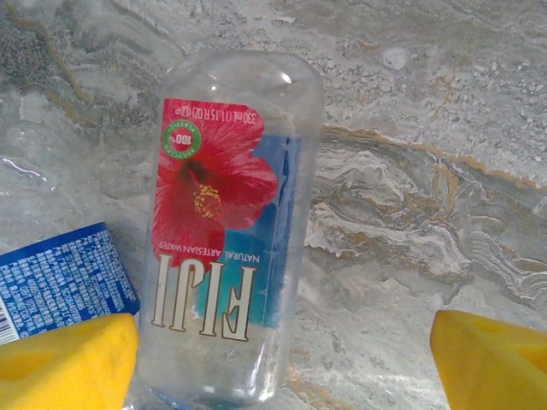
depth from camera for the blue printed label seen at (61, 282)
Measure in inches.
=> I'd say 4.6 inches.
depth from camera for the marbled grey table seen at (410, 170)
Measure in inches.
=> I'd say 6.1 inches.
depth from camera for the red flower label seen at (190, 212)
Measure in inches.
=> I'd say 4.2 inches.
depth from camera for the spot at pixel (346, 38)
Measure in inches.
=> I'd say 6.0 inches.
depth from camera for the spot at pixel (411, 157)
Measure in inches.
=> I'd say 6.1 inches.
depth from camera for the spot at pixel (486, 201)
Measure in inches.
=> I'd say 6.1 inches.
